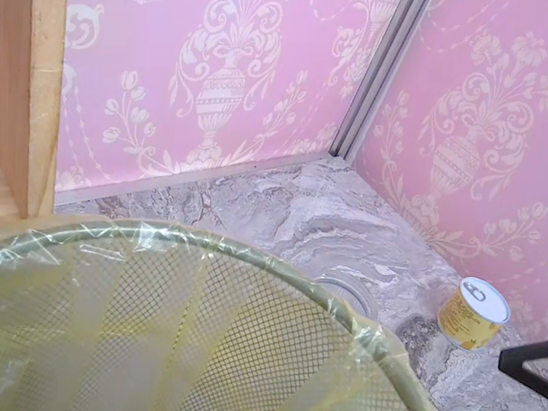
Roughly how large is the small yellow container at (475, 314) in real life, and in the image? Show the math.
Physical size ≈ 9.2 cm
Edge pixels: (450, 339), (495, 289)
Size in the image = √((495 − 450)² + (339 − 289)²) = 67 px
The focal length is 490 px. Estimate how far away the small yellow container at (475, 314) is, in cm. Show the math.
Distance from the camera = focal length × physical size / size in the image = 490 × 9.2 / 67 = 67.3 cm
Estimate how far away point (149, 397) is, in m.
0.303
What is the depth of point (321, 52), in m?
0.772
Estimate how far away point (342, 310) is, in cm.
24.2
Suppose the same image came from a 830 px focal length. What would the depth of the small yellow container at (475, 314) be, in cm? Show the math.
Distance from the camera = focal length × physical size / size in the image = 830 × 9.2 / 67 = 114.0 cm
